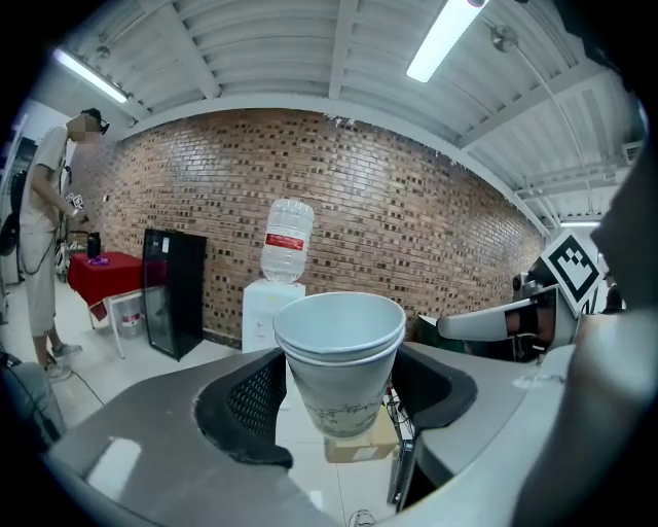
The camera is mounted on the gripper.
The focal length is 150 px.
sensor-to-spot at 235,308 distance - 1.23 metres
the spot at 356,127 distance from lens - 1.17 metres
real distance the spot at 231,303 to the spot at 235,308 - 0.06 metres
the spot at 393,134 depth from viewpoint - 1.21 metres
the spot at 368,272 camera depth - 1.31 metres
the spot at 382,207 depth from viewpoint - 1.27 metres
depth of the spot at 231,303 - 1.23 metres
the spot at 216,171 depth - 1.10 metres
